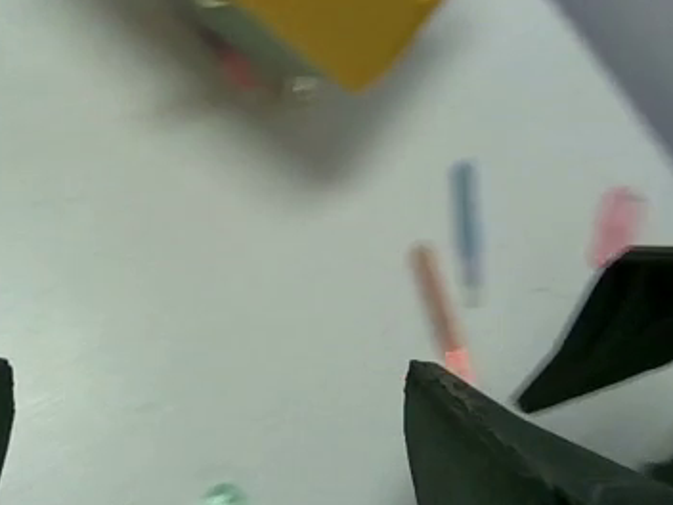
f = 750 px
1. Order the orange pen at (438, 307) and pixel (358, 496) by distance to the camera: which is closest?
Pixel (358, 496).
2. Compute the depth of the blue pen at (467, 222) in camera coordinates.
577mm.
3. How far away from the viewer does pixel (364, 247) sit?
527mm.
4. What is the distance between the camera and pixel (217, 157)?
502mm.
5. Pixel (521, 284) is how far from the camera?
579mm.
